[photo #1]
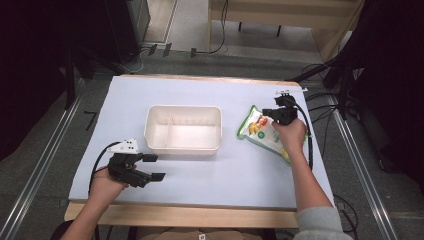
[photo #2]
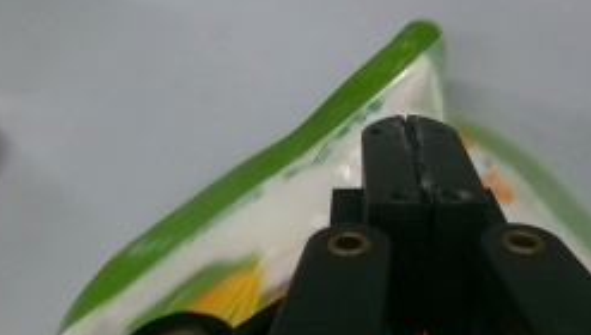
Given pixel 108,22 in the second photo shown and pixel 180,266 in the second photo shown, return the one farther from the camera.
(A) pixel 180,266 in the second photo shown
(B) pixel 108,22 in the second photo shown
B

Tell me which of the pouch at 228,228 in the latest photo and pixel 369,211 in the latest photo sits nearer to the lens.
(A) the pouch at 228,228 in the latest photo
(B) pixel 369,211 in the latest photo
B

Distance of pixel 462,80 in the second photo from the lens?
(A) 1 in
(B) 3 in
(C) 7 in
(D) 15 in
C

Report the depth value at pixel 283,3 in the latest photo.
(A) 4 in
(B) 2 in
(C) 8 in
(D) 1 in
C

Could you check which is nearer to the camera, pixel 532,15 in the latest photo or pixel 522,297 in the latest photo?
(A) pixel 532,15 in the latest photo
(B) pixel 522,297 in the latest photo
B

